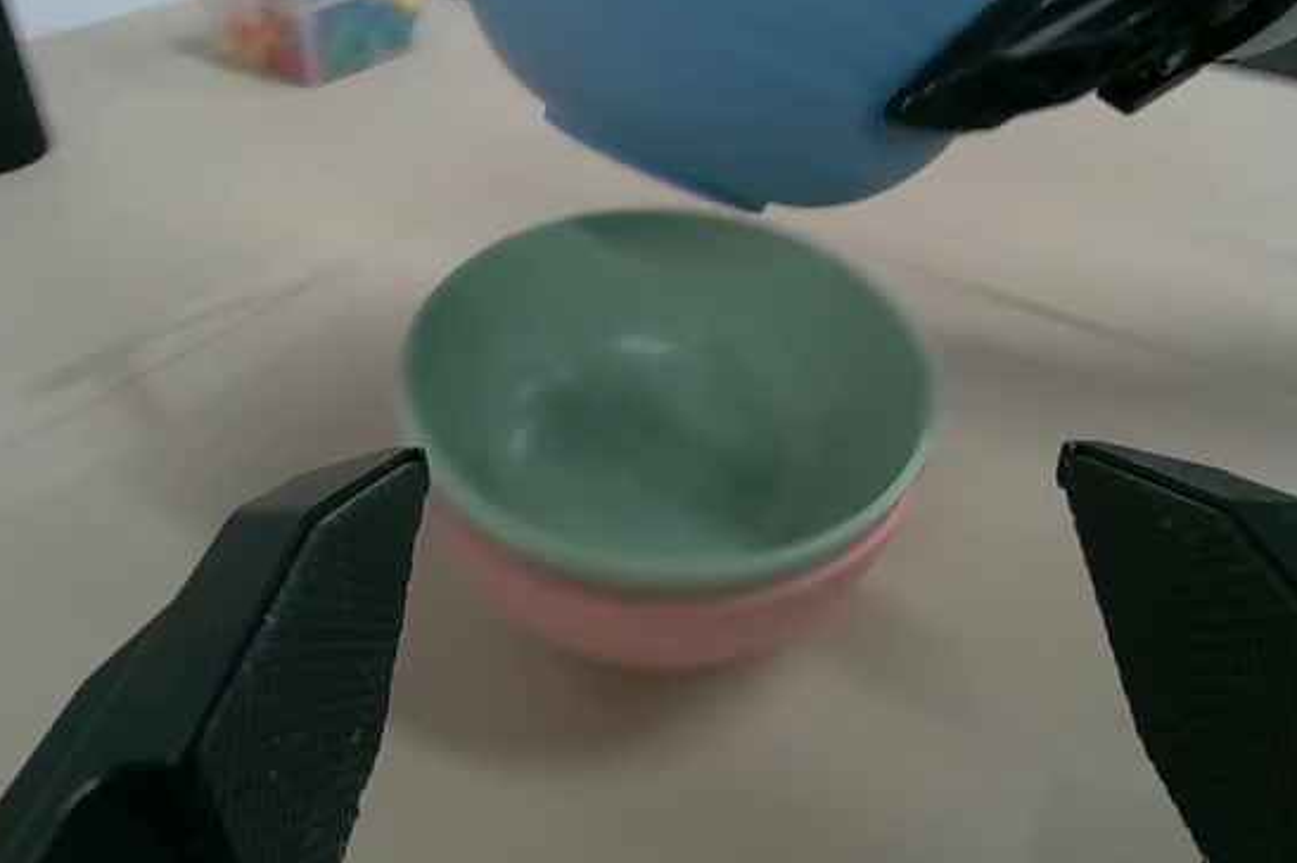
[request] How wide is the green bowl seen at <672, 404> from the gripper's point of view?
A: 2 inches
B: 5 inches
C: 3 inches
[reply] B
